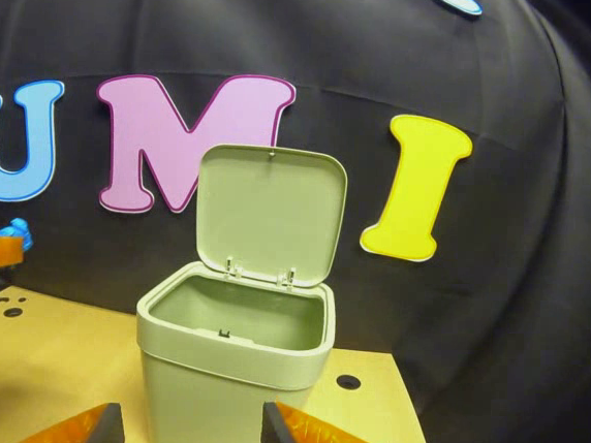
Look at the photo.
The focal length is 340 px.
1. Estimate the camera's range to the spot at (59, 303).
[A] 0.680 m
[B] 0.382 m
A
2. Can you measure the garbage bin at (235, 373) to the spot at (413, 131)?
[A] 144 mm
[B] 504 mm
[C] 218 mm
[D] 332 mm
B
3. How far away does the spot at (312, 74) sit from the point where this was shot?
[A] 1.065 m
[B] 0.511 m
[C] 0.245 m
B
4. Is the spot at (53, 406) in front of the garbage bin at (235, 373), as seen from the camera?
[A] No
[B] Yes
A
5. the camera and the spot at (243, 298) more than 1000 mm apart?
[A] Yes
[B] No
B
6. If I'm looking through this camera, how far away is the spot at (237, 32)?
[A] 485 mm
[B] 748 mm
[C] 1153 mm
A
